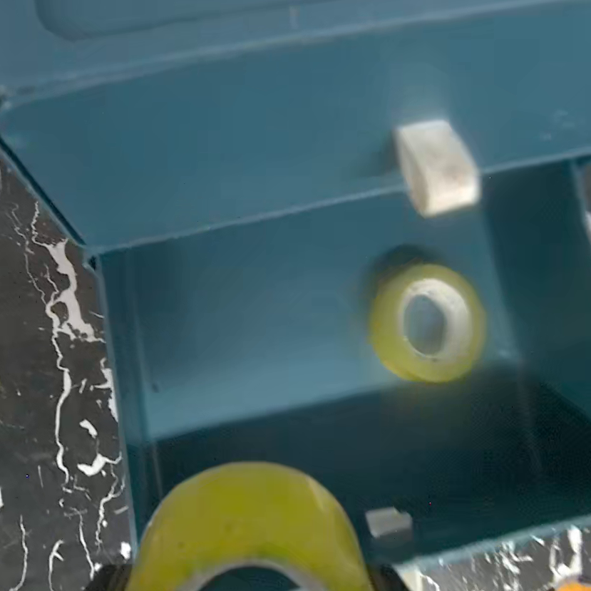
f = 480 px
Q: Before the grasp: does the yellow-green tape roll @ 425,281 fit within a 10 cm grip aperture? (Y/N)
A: Y
